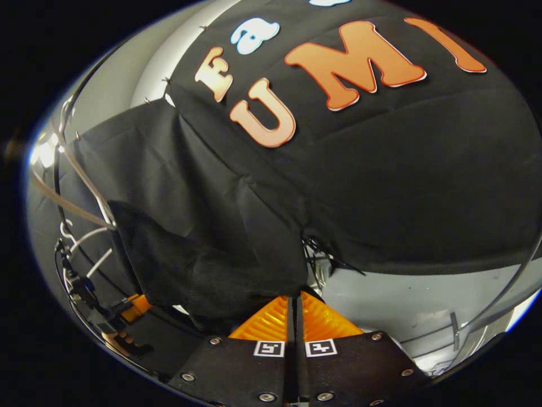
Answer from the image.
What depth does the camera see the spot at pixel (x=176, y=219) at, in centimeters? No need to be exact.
About 86 cm.
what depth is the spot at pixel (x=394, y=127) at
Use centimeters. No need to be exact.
Its depth is about 43 cm.
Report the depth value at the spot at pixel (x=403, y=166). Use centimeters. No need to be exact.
Somewhere near 50 cm.
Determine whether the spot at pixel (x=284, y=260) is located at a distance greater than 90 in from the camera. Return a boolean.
False
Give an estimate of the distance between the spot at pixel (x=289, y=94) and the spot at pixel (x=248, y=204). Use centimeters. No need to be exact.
Roughly 73 cm.
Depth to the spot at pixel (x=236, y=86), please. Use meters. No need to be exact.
Approximately 0.67 m.
